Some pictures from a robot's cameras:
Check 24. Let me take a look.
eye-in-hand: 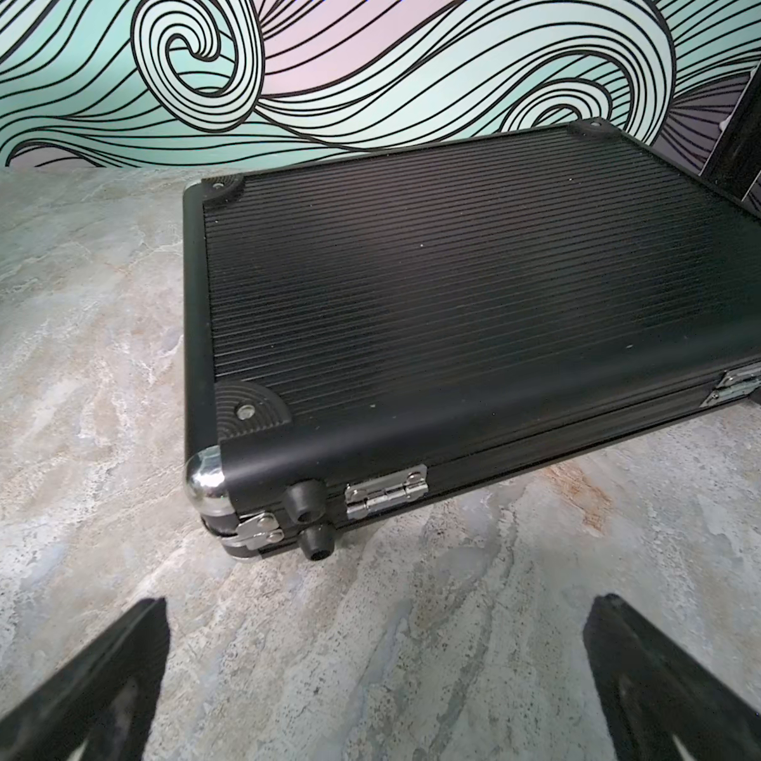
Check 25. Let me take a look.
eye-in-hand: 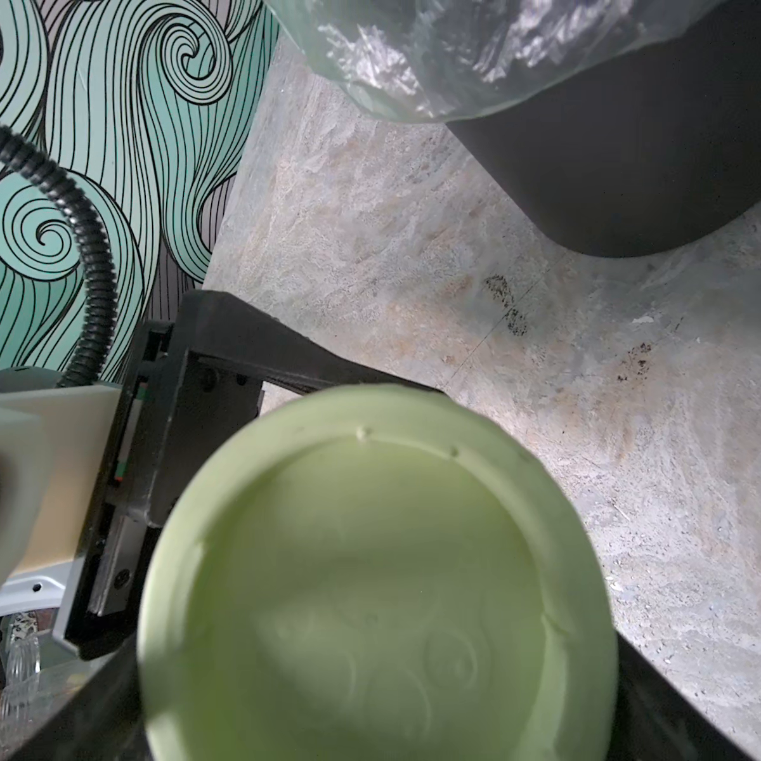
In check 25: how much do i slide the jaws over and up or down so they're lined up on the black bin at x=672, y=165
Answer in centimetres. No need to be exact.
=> 14 centimetres to the right, 8 centimetres up
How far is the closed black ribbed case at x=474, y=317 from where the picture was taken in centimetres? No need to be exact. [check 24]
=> 18 centimetres
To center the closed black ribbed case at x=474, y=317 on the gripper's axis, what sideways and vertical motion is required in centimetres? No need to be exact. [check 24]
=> 4 centimetres to the right, 3 centimetres up
